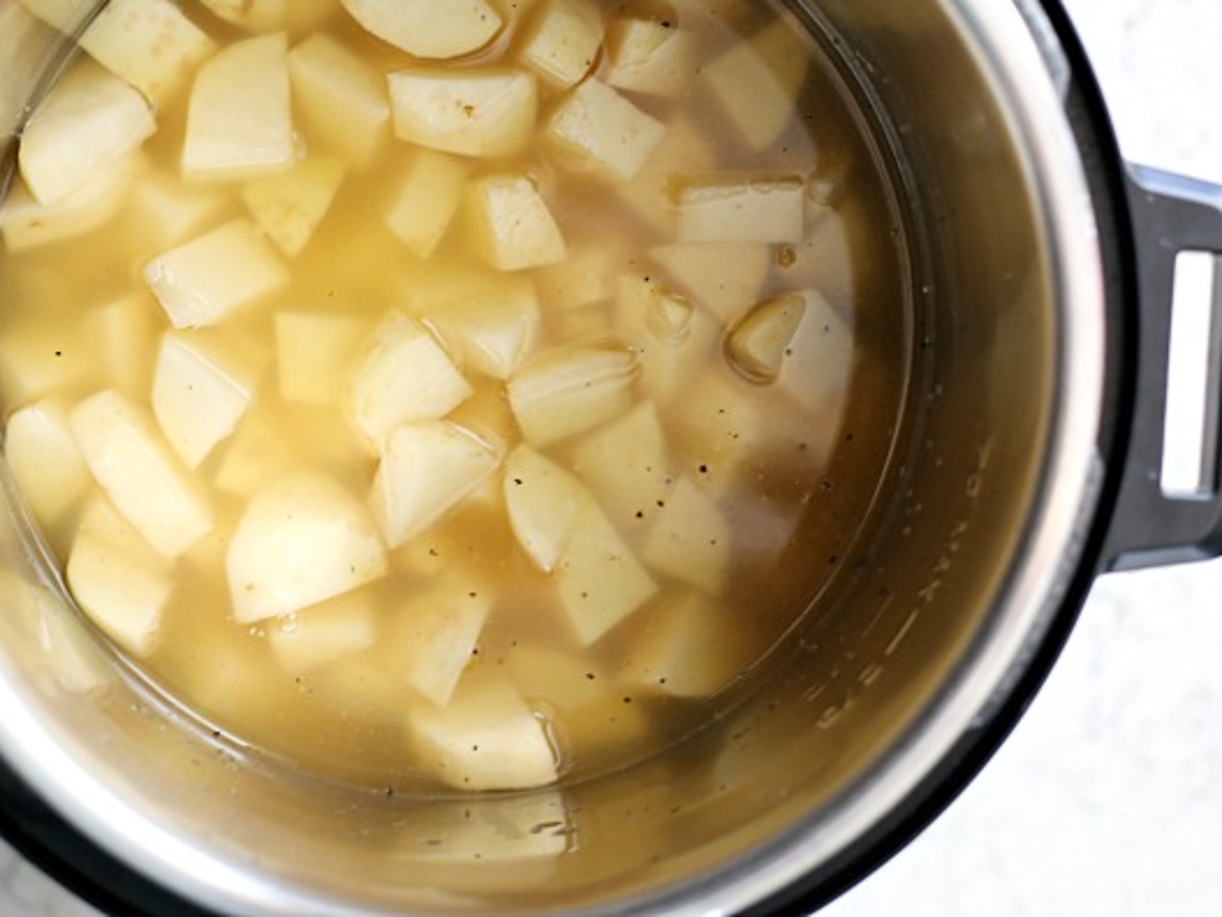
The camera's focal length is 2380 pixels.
Question: Let me know the depth of the broth near (x=447, y=327).
A) 55.6 centimeters B) 26.2 centimeters C) 117.6 centimeters
Answer: A) 55.6 centimeters

Question: Measure how far the yellow broth liquid near (x=371, y=274) and the surface at (x=336, y=735) are from each other.
A) 7.0 centimeters B) 25.9 centimeters C) 16.8 centimeters D) 10.9 centimeters
Answer: D) 10.9 centimeters

Question: Work out how far the diced potato near (x=140, y=473) is from the camera's viewpoint.
A) 54.8 centimeters B) 39.0 centimeters
Answer: A) 54.8 centimeters

